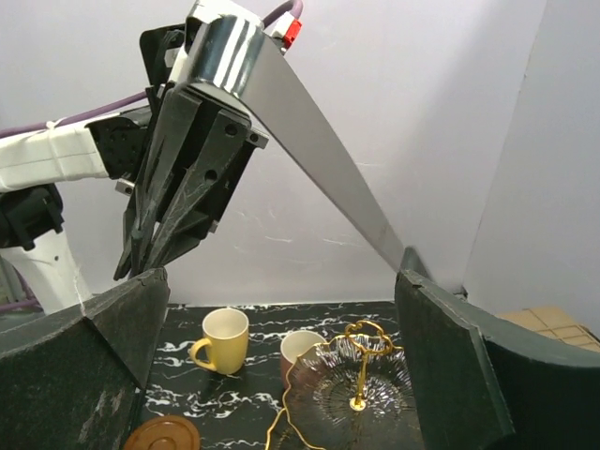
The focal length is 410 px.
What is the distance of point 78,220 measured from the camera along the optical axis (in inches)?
32.83

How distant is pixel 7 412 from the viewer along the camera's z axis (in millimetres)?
68

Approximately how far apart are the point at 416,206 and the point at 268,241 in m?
0.341

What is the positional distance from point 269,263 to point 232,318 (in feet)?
0.715

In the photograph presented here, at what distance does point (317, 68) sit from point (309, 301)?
51.2cm

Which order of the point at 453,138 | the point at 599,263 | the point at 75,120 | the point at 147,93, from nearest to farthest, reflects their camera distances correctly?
the point at 147,93 → the point at 75,120 → the point at 599,263 → the point at 453,138

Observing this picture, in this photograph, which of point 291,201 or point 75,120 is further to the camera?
point 291,201

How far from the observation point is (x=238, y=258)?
3.024ft

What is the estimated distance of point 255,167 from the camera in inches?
32.32

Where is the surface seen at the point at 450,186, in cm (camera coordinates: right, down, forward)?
(33.2, -8.6, 89.8)

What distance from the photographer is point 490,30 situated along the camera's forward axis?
749mm

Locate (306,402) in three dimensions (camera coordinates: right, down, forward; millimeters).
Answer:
(6, 186, 421)

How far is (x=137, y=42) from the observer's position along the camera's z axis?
706 mm

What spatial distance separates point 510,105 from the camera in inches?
32.46

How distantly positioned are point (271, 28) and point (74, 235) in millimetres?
748

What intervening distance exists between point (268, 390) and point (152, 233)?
0.563 meters

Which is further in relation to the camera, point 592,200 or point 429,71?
point 429,71

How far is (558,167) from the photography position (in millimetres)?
730

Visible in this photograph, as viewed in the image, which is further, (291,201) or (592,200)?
(291,201)

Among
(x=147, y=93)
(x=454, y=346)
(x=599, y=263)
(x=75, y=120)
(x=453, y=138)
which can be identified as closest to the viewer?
(x=454, y=346)

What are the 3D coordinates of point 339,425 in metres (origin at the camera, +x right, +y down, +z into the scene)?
(0.040, 0.201, 0.404)

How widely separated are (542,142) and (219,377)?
0.747 metres

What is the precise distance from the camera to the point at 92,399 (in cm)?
9.6
